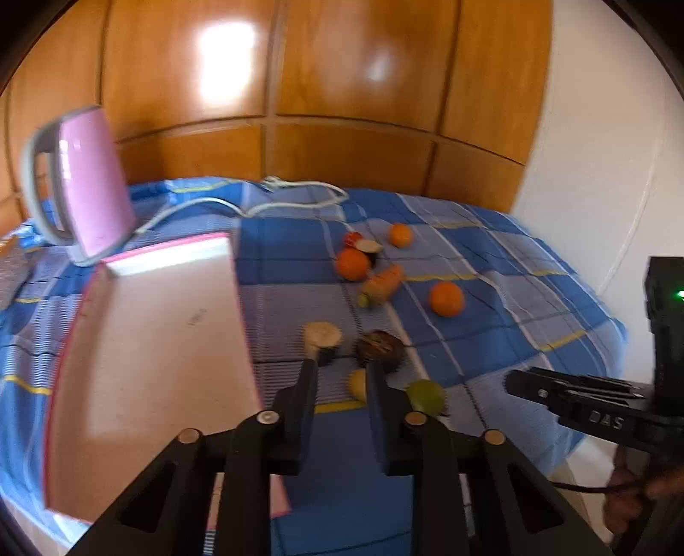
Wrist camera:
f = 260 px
<question>Distance of the yellow fruit @ (358, 382) from the lens? Roughly is fine.</question>
<answer>18 cm</answer>
<question>Please tell me the depth of the apple @ (425, 395) as seen from the camera. Roughly is fine.</question>
<answer>17 cm</answer>
<question>For my depth test, please say which of pixel (276, 192) and pixel (487, 405) is the farther object.</question>
<answer>pixel (276, 192)</answer>
